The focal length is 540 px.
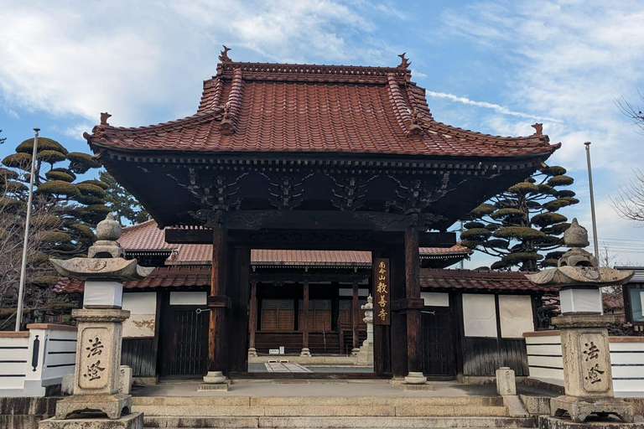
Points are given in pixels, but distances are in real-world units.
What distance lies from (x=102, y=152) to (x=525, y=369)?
11596mm

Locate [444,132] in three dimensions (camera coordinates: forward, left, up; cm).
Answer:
(1292, -294, 196)

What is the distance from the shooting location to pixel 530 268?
26766 millimetres

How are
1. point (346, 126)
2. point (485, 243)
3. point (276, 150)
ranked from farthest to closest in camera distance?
point (485, 243) > point (346, 126) > point (276, 150)

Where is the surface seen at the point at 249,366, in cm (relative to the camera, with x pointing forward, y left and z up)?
(2322, 312, -654)

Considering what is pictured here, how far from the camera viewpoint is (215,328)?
37.9 ft

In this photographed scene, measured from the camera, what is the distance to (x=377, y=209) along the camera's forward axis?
13906 mm

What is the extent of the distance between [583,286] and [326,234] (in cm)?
656

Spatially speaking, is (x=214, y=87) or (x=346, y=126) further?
(x=214, y=87)

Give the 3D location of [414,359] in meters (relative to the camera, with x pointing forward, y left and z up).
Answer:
(11.74, -2.01, -3.14)

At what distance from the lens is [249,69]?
1596cm

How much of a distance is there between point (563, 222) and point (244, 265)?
1943cm

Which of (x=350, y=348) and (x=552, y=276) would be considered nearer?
(x=552, y=276)

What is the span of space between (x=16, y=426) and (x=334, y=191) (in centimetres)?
785

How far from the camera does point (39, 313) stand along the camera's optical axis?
24359 mm

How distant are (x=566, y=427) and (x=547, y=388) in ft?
14.4

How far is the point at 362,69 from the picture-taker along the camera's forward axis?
16.2m

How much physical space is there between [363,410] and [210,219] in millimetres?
5331

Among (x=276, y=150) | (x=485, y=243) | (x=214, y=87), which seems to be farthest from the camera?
(x=485, y=243)

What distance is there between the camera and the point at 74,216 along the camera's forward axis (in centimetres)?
2555

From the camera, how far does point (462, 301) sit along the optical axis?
568 inches

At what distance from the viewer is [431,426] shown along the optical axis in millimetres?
9719

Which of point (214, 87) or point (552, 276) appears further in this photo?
point (214, 87)
